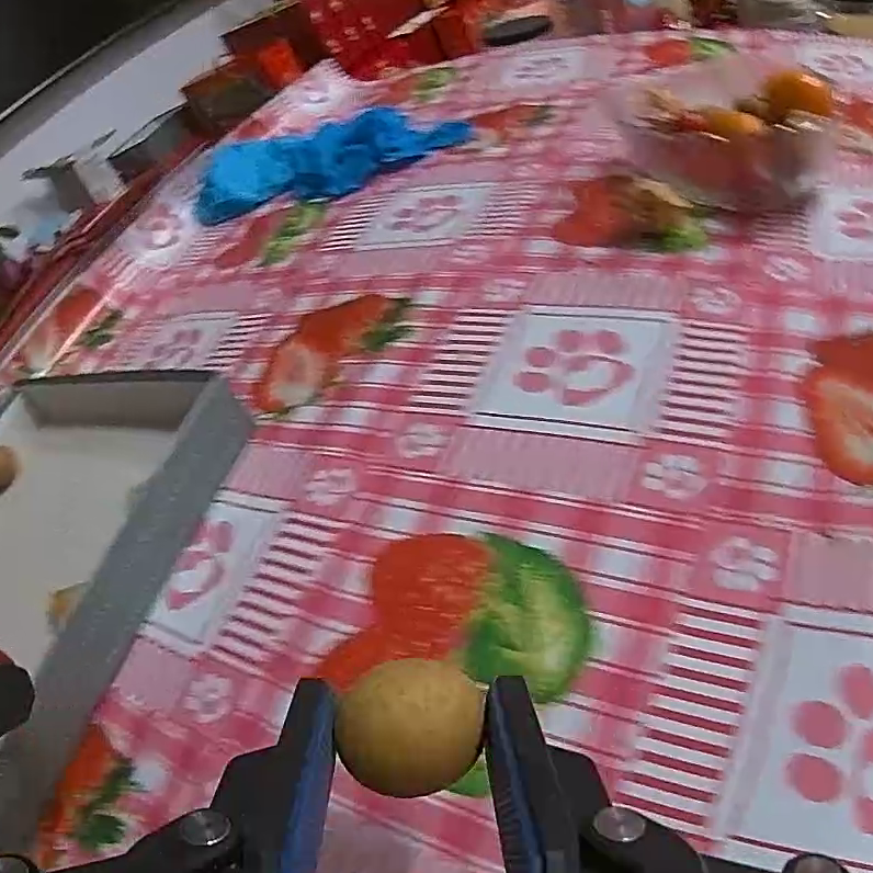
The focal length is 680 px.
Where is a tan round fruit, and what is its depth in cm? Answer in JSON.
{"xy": [408, 718], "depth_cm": 10.3}
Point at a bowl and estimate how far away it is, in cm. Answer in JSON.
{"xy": [773, 169], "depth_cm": 23.4}
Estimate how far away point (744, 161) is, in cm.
23.7
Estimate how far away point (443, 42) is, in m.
1.924
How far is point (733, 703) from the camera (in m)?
0.161
